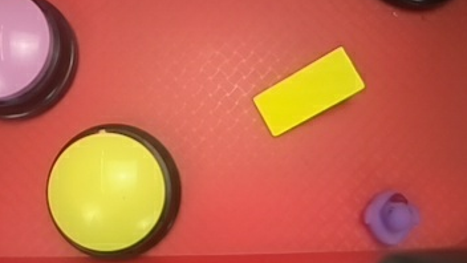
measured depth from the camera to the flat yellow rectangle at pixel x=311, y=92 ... 11.1 inches.
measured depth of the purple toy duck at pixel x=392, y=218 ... 11.2 inches.
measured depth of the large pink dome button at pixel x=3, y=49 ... 10.4 inches.
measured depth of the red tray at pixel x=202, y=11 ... 11.9 inches.
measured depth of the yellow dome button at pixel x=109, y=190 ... 10.2 inches.
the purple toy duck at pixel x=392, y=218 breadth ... 1.3 inches.
